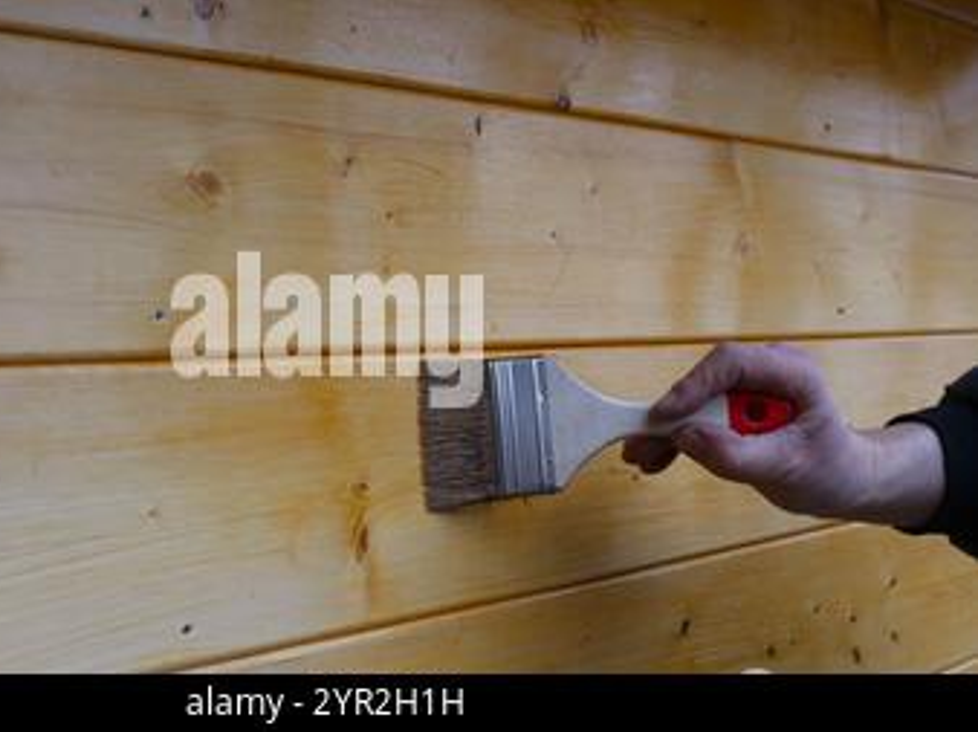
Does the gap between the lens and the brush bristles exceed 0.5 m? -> yes
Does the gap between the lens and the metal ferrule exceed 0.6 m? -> yes
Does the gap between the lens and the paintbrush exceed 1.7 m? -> no
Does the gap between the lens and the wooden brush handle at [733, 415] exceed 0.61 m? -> yes
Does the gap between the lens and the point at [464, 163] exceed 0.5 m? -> yes
